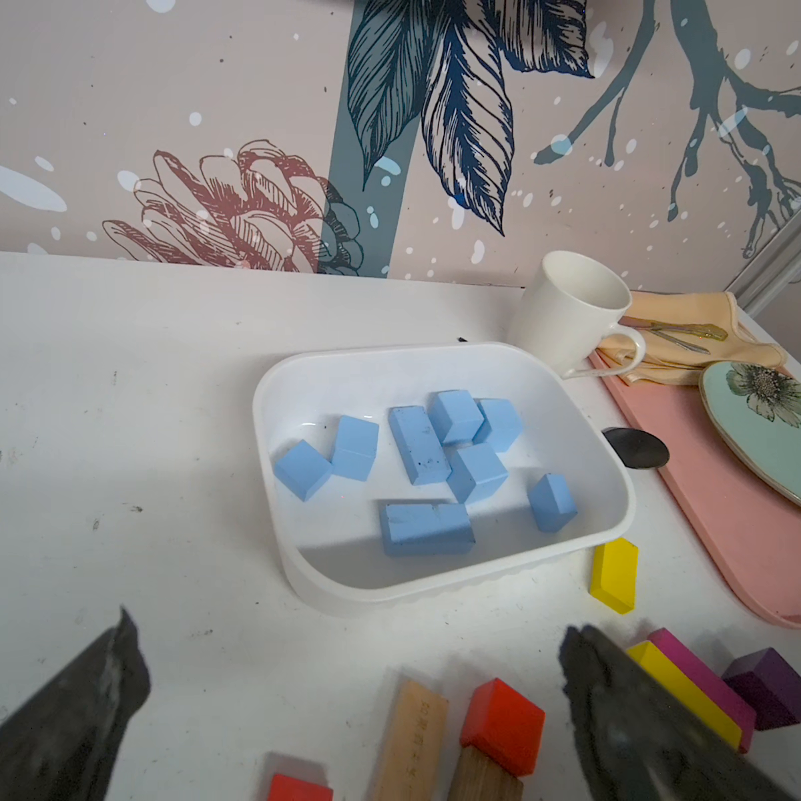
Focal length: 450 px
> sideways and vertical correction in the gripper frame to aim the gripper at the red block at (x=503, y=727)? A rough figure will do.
8 cm to the right, 16 cm down
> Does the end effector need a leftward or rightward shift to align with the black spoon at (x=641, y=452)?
right
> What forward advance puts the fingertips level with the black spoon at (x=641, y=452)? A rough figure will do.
about 27 cm
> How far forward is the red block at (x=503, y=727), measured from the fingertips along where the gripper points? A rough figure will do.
about 7 cm
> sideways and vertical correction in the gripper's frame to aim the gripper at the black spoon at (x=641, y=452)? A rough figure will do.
26 cm to the right, 13 cm down
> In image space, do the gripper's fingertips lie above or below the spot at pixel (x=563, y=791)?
above
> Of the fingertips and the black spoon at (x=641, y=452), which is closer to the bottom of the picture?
the fingertips
